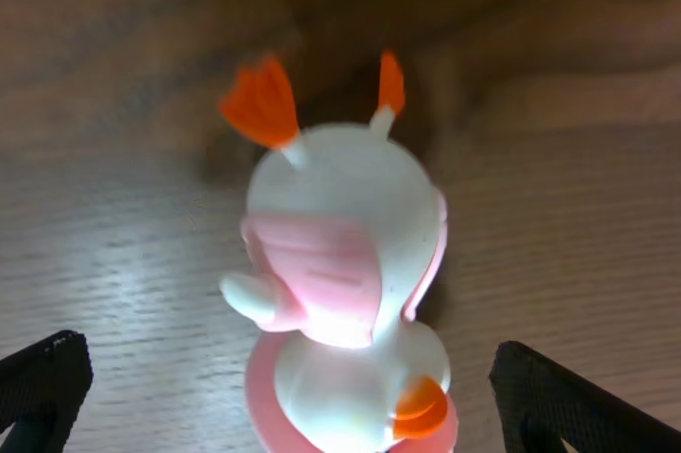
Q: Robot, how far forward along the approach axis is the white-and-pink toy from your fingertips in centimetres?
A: 2.1 cm
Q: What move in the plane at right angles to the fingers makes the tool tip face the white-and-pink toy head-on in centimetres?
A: 1.4 cm to the right; 2.6 cm up
